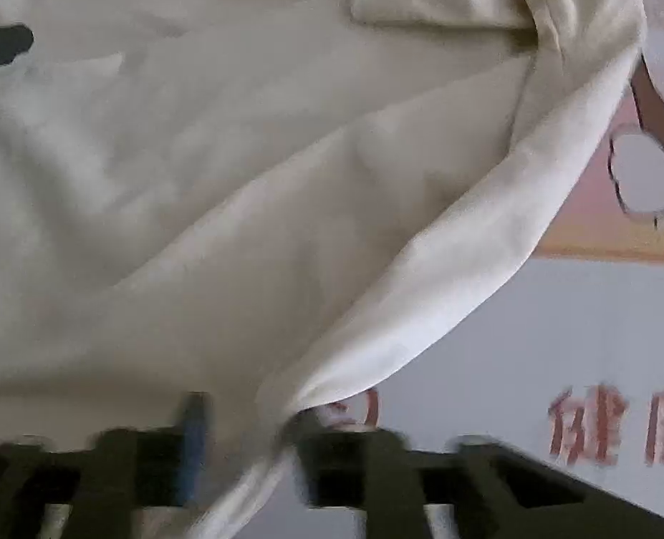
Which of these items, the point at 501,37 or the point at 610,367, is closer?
the point at 610,367

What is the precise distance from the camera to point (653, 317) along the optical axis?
16.9 centimetres

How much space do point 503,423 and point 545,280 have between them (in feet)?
0.174

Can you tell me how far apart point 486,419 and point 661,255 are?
0.094m

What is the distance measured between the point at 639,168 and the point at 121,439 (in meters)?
0.212

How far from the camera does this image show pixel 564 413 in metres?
0.161

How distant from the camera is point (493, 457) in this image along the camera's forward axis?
0.084 metres

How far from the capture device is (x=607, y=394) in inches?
6.30

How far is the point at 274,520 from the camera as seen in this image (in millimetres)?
158

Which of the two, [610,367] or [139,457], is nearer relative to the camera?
[139,457]

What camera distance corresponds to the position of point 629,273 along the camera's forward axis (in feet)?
0.582

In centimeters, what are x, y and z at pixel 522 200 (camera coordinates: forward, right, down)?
(15.5, 5.8, -2.1)

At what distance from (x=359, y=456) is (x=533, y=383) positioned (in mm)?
99

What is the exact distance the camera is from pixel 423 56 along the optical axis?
20.8cm

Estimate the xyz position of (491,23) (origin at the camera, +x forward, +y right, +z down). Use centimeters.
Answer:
(20.9, 7.3, -10.5)

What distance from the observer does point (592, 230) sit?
0.616 ft
